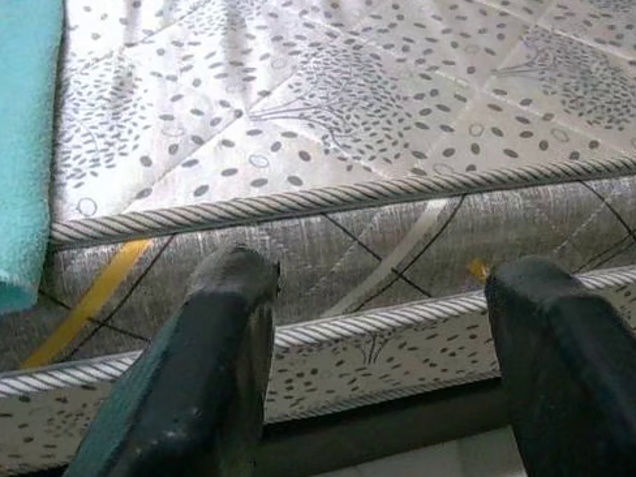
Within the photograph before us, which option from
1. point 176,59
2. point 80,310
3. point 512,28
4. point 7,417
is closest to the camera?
point 80,310

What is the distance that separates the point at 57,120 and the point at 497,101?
0.25 m

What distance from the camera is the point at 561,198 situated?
284 millimetres

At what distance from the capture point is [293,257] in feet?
0.86

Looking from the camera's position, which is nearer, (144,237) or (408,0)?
(144,237)

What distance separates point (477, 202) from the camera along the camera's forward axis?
0.28 meters

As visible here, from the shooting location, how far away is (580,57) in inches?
13.93

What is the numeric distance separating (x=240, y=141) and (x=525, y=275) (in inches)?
8.64

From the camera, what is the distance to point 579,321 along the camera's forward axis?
0.07 meters

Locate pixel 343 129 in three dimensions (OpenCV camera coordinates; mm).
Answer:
(14, -60, 295)

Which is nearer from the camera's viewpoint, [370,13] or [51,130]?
[51,130]

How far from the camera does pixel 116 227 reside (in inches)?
9.68

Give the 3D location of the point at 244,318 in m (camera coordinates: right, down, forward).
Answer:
(-0.010, 0.011, 0.073)

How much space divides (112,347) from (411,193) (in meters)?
0.17

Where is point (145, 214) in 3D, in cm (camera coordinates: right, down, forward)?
(-8.0, -1.1, 25.2)

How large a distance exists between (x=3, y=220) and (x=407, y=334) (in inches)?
8.33

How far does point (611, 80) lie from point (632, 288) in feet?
0.45

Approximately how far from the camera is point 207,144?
0.928ft

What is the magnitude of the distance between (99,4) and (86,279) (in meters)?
0.21

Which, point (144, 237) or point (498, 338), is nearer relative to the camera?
point (498, 338)

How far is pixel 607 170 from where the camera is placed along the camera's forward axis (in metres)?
0.29

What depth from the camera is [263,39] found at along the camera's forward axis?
344mm

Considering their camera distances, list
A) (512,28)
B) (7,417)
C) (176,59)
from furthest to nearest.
(512,28) → (176,59) → (7,417)
